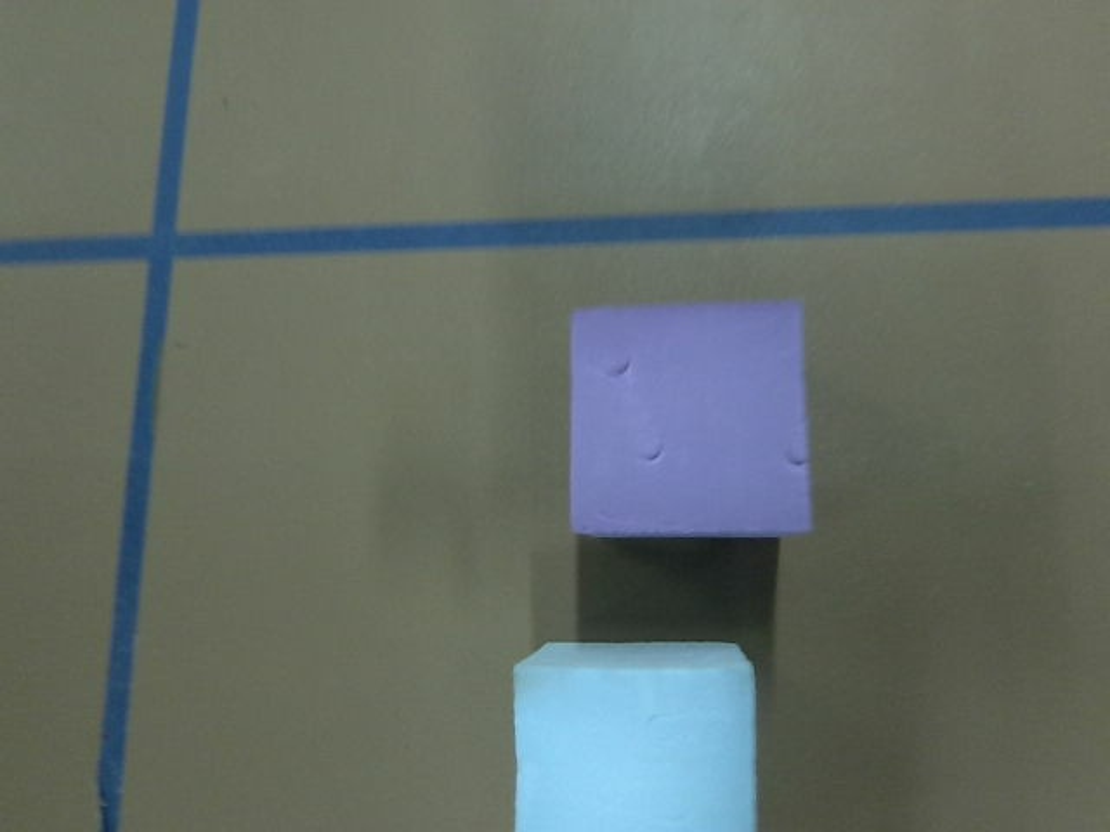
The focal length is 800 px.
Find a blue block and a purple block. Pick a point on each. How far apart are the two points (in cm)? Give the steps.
Blue block: at (633, 732), depth ≈ 19.6 cm
Purple block: at (687, 394), depth ≈ 21.3 cm
Difference in the image plane ≈ 8.5 cm
Depth difference = 21.3 - 19.6 = 1.7 cm
Distance = √(difference in the image plane² + depth difference²) = √(8.5² + 1.7²) = 8.7 cm
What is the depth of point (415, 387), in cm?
28.7
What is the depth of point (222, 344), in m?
0.30
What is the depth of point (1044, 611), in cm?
24.7
